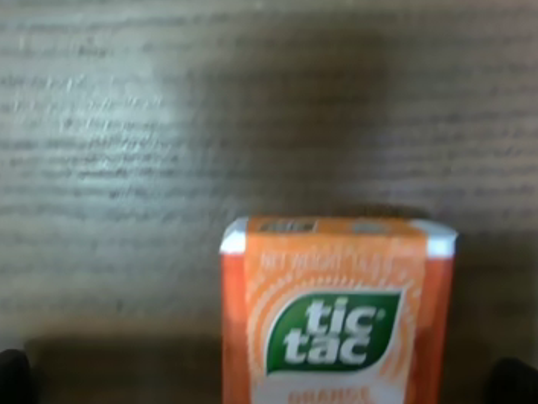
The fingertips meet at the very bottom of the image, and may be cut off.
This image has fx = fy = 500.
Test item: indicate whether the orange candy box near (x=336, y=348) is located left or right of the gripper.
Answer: Right
